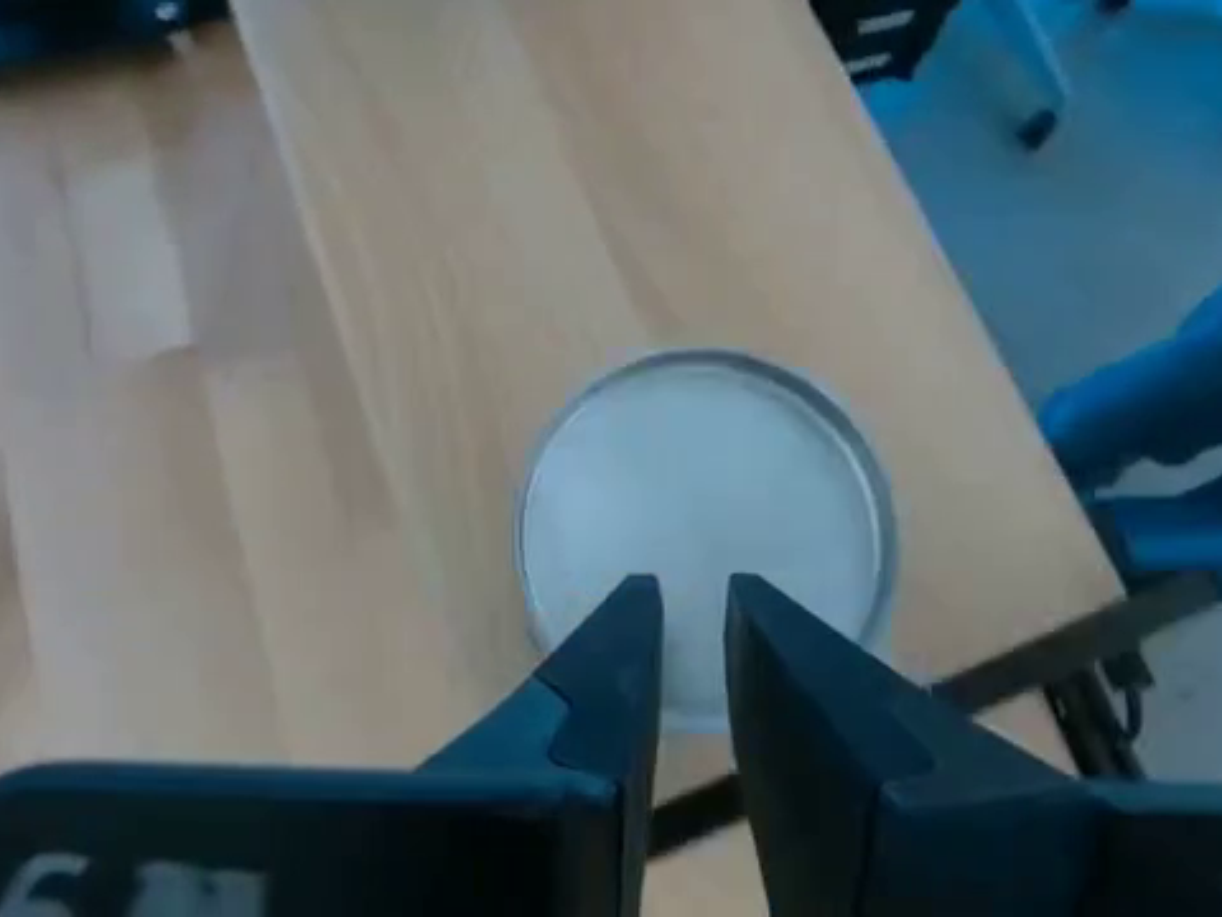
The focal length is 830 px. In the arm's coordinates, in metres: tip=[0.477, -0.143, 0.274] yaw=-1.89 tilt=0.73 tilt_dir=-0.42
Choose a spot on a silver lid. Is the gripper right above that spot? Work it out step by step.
Silver lid: at (703, 480)
Spot straight below the gripper: (586, 737)
Offset right in the picture ≈ 0.010 m
Offset up in the picture ≈ 0.031 m
Picture right, in the arm's axes = (cos(yaw), sin(yaw)) = (cos(-1.89), sin(-1.89)) = (-0.314, -0.949)
Picture up, in the arm's axes = (-sin(yaw), cos(yaw)) = (0.949, -0.314)
Move = offset right × picture right + offset up × picture up = 0.010 × (-0.314, -0.949) + 0.031 × (0.949, -0.314) = (0.026, -0.019) m
Target = tip + move = (0.477, -0.143) + (0.026, -0.019) = (0.503, -0.162) m
Length of the move = √(0.026² + (-0.019)²) = 0.032 m
Lined up (within 0.02 m)? 0.032 ≥ 0.02, so no
